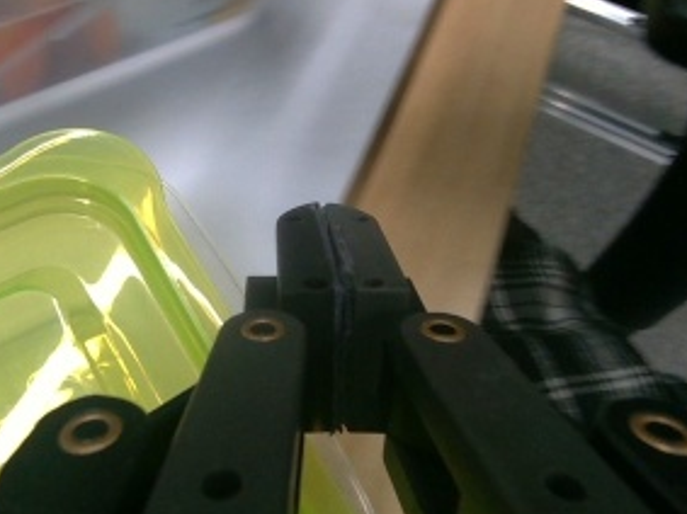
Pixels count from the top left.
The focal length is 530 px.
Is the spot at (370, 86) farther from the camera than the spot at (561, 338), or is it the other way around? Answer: That would be the spot at (561, 338).
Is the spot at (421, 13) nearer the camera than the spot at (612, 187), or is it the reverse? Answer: The spot at (421, 13) is closest.
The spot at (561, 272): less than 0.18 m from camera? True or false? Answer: false
